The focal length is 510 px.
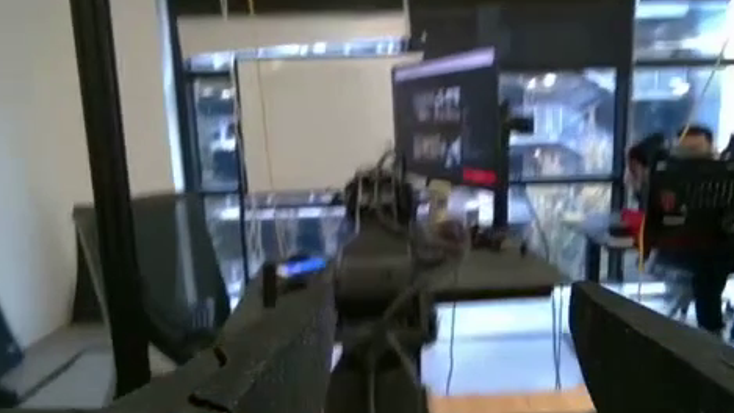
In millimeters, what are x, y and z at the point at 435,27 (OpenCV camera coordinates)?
(475, -1220, 3443)

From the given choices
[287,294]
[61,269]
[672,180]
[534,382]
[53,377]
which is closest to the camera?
[287,294]

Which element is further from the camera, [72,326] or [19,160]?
[72,326]

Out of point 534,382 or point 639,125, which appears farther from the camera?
point 639,125

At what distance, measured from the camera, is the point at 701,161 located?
6.769ft

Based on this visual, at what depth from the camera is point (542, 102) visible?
11.466 feet

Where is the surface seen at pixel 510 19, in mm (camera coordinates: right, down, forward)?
(983, -1272, 3391)

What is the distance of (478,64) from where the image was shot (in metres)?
1.118

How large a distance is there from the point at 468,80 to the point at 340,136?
2355mm

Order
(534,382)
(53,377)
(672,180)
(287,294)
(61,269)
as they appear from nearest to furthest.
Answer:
(287,294)
(672,180)
(534,382)
(53,377)
(61,269)

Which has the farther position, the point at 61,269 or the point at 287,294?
the point at 61,269

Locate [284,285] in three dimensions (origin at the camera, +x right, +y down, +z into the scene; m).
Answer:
(-0.216, 0.210, 1.364)

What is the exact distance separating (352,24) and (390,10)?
26.9cm

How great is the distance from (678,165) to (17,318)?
359.5 cm

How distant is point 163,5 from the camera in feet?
11.452

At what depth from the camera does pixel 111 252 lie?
69.2 centimetres

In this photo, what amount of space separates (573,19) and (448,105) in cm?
263.4

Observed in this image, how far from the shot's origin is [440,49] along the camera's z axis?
3.470m

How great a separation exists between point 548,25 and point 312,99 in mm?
1682

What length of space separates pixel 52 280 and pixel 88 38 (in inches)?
126.66

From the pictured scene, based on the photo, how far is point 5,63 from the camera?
115.29 inches

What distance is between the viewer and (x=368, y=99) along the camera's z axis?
341.1 centimetres

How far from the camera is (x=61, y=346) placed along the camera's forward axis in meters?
3.297
